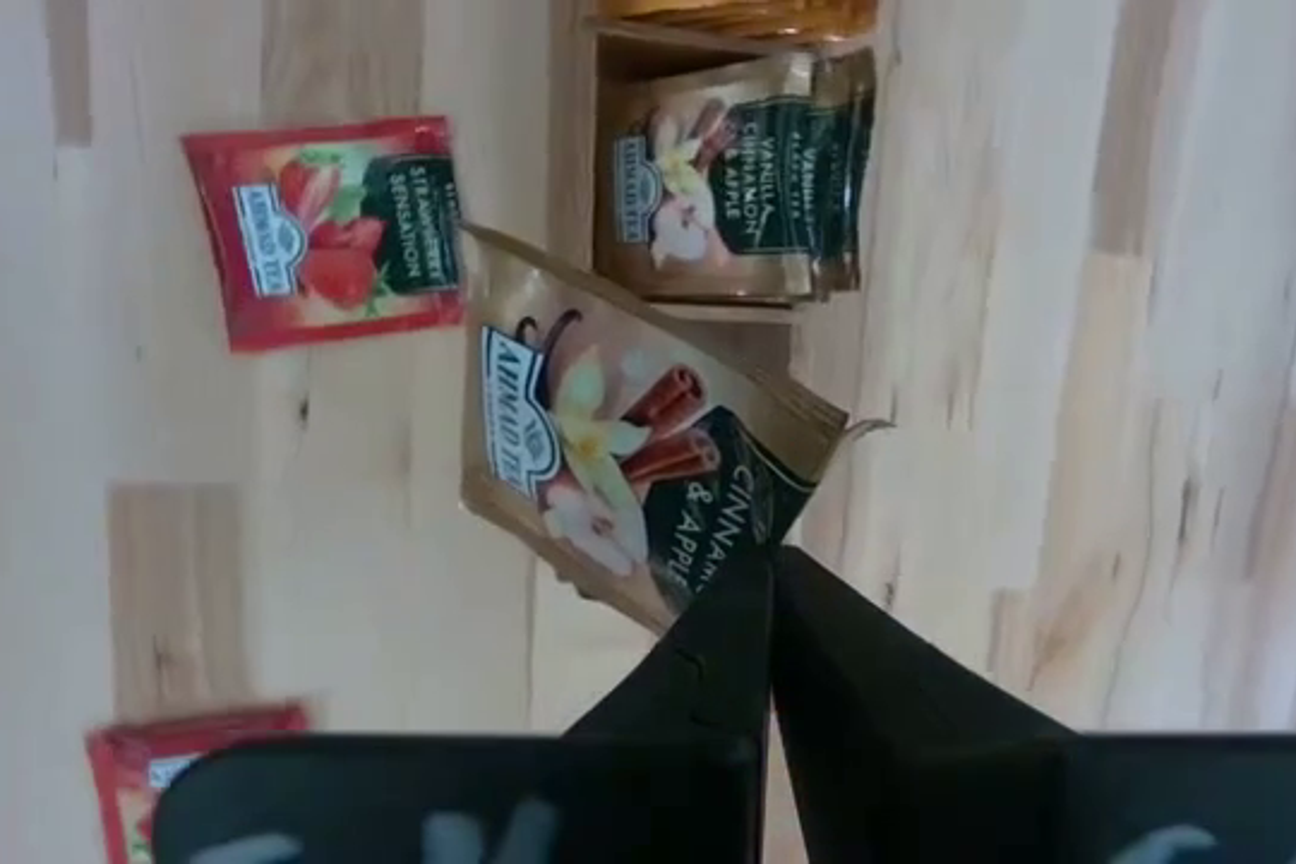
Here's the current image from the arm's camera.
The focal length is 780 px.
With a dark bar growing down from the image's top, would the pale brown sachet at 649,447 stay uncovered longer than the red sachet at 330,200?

yes

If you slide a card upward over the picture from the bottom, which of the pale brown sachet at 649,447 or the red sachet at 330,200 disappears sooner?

the pale brown sachet

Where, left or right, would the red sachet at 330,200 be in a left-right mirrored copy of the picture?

right

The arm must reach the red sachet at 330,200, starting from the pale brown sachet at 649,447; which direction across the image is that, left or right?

left

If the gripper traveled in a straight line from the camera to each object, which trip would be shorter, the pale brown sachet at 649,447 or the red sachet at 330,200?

the pale brown sachet

